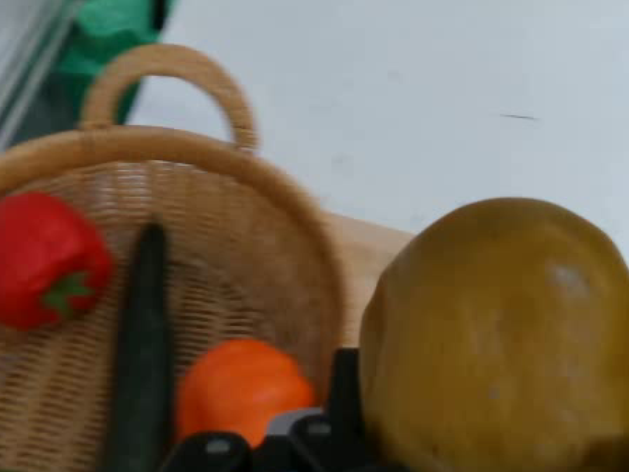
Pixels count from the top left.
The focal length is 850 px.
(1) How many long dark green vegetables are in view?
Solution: Just one.
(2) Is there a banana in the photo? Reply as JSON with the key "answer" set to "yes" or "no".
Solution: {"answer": "no"}
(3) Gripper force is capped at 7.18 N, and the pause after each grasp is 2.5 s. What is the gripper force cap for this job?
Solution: The gripper force is capped at 7.18 N.
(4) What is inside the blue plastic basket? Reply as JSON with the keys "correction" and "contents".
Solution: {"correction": "The basket is tan and woven, not blue plastic.", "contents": ["a red item with a green stem", "a long dark green item", "an orange item"]}
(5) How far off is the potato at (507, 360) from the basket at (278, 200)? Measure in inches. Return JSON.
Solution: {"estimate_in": 14.3}
